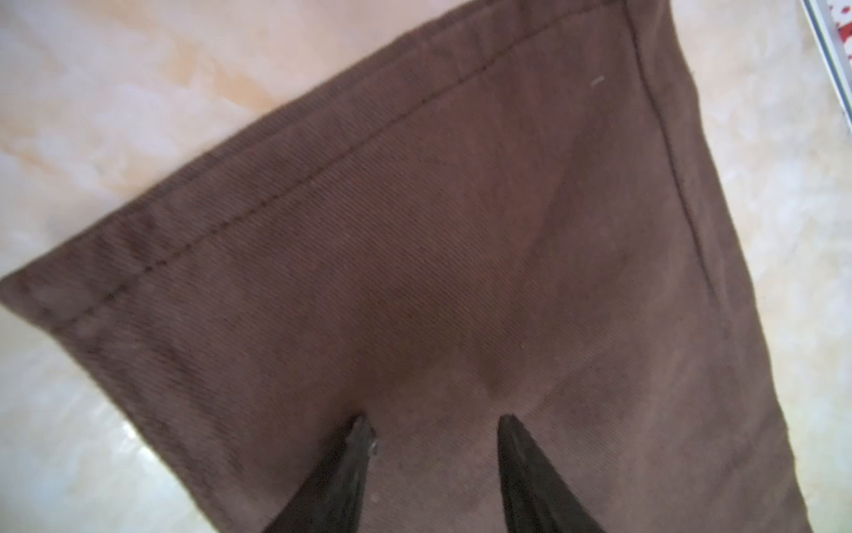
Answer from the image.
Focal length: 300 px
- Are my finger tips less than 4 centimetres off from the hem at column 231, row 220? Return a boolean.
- false
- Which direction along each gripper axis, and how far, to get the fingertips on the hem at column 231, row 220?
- 5.5 centimetres left, 6.1 centimetres up and 1.6 centimetres forward
